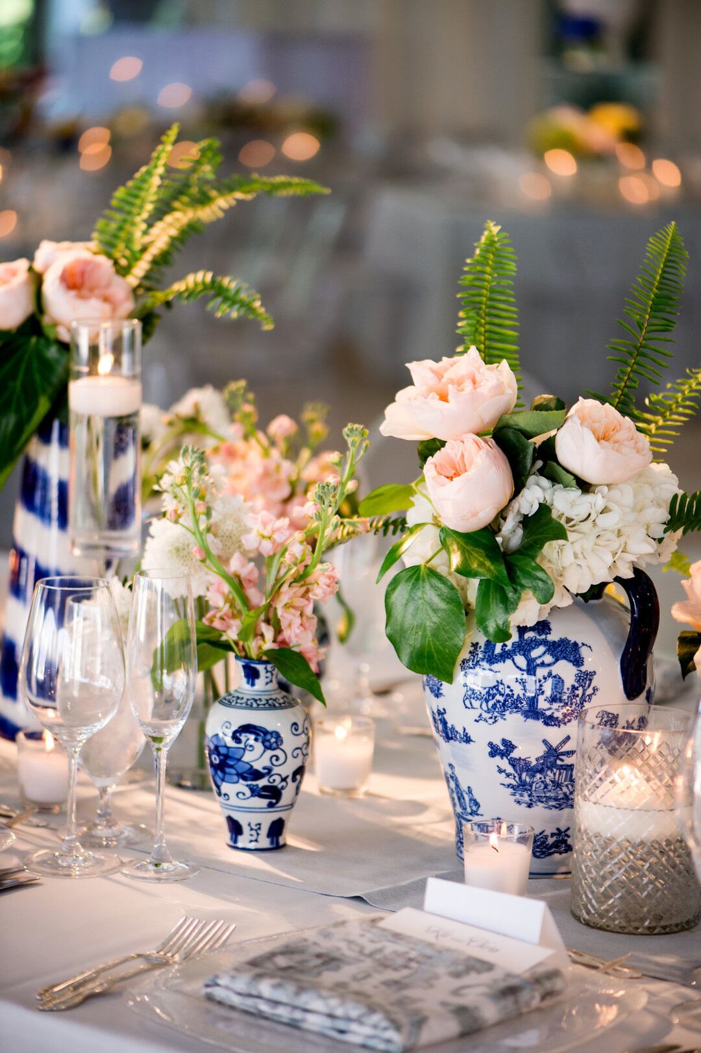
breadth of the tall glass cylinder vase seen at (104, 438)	0.06 m
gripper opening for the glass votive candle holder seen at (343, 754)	0.05 m
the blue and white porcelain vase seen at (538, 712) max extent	0.25 m
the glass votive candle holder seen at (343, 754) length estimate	0.07 m
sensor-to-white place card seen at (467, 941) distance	1.28 m
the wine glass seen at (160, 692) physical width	0.05 m
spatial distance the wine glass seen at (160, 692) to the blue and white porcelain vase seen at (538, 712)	0.27 m
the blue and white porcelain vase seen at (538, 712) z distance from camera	1.49 m
